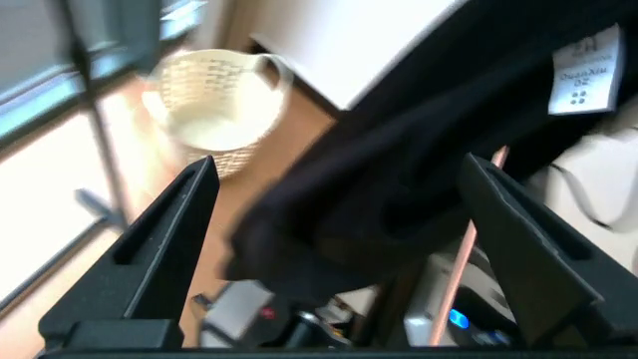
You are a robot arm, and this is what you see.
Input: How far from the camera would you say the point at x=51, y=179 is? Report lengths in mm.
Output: The point at x=51, y=179 sits about 1027 millimeters away.
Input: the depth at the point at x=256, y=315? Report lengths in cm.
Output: Looks like 89.0 centimeters.
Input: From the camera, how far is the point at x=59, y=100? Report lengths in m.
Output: Looks like 1.083 meters.
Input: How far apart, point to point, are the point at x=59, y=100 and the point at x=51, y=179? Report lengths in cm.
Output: Close to 27.2 centimeters.
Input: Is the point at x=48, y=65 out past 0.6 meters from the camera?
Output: Yep
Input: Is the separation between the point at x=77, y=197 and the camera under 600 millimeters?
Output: Nope
